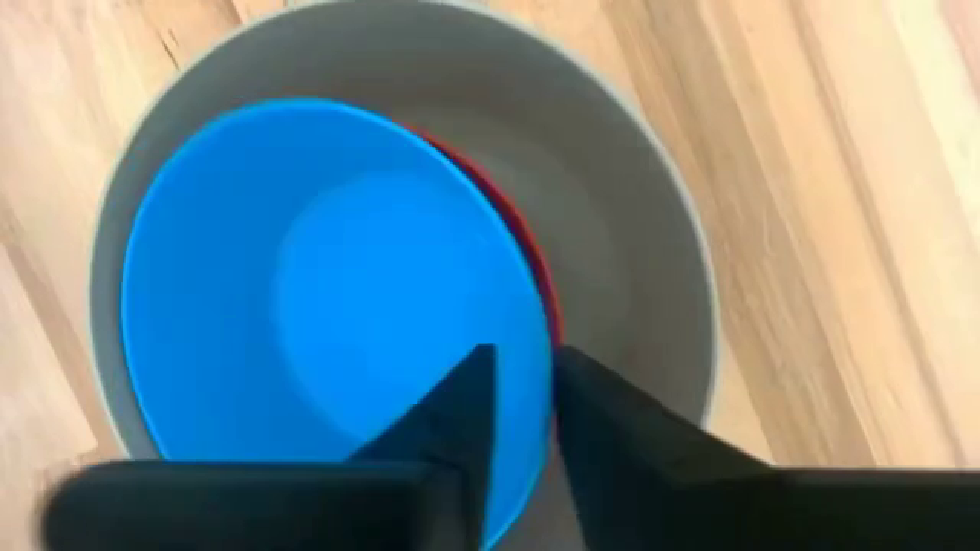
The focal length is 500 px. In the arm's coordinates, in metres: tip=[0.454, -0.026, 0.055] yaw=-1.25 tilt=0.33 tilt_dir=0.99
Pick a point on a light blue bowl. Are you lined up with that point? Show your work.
Light blue bowl: at (323, 291)
Going straight down, the gripper lands at: (554, 315)
Offset right in the image: about -0.071 m
Offset up in the image: about 0.009 m
Image right, in the arm's axes = (cos(yaw), sin(yaw)) = (cos(-1.25), sin(-1.25)) = (0.315, -0.949)
Image up, in the arm's axes = (-sin(yaw), cos(yaw)) = (0.949, 0.315)
Move = offset right * image right + offset up * image up = -0.071 * (0.315, -0.949) + 0.009 * (0.949, 0.315) = (-0.014, 0.070) m
New position = tip + move = (0.454, -0.026) + (-0.014, 0.070) = (0.440, 0.044) m
Length of the move = sqrt((-0.014)^2 + 0.070^2) = 0.071 m
Lined up (within 0.02 m)? 0.071 >= 0.02, so no
